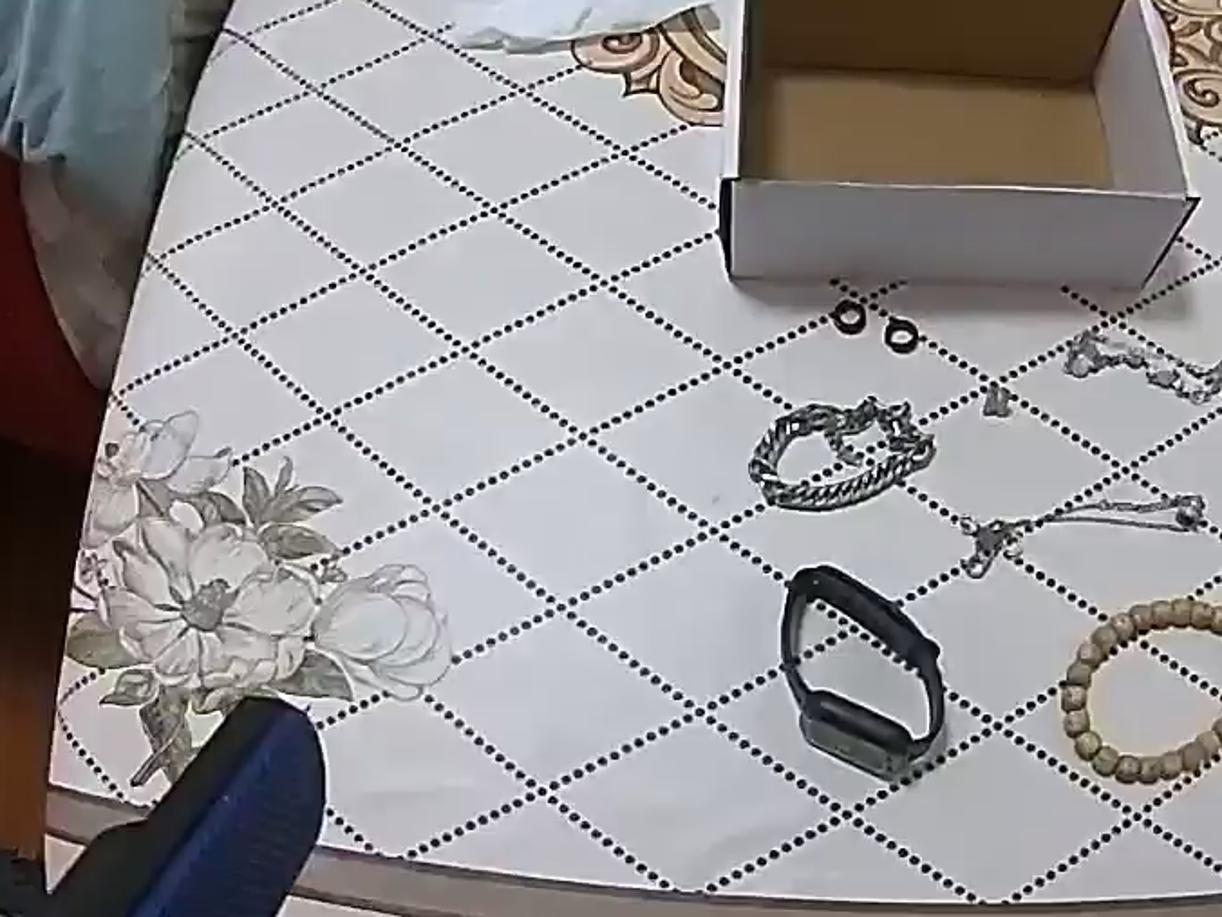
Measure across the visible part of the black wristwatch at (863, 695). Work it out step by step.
Actual span ≈ 6.7 cm
Edge pixels: (863, 583), (863, 769)
Span in pixels = 769 - 583 = 186 px
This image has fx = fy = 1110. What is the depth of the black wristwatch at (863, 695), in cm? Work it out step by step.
Depth = focal length * actual span / span in pixels = 1110 * 6.7 / 186 = 40.0 cm
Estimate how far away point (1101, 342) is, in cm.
45.1
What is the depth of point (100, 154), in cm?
44.5
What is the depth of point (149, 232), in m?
0.489
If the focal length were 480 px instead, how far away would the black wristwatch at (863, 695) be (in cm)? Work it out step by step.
Depth = focal length * actual span / span in pixels = 480 * 6.7 / 186 = 17.3 cm
